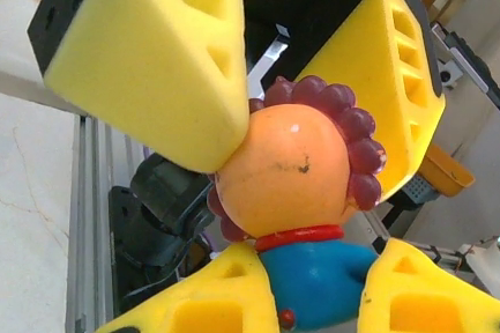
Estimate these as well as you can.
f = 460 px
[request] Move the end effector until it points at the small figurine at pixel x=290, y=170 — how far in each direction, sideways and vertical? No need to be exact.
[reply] Left by 1 centimetre, up by 3 centimetres
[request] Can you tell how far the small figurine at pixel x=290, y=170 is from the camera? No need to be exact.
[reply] 8 centimetres
